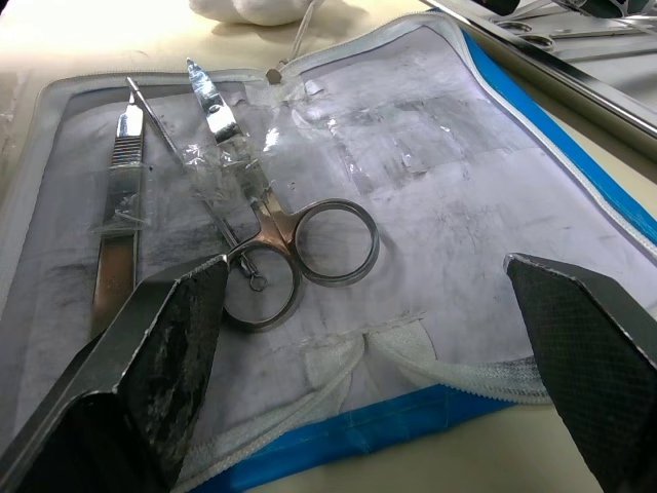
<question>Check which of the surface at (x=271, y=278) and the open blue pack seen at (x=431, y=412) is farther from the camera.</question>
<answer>The surface at (x=271, y=278).</answer>
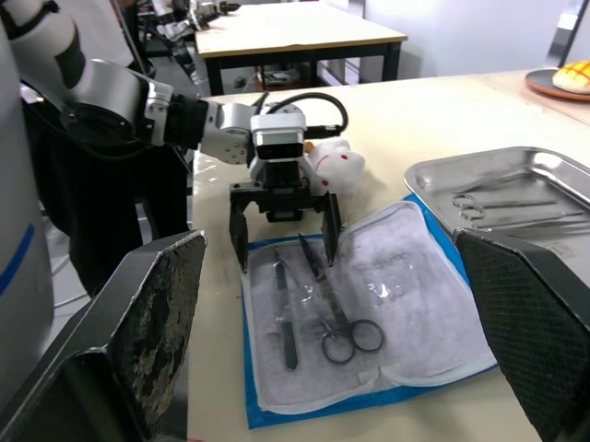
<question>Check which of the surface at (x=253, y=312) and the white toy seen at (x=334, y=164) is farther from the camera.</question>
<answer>The white toy seen at (x=334, y=164).</answer>
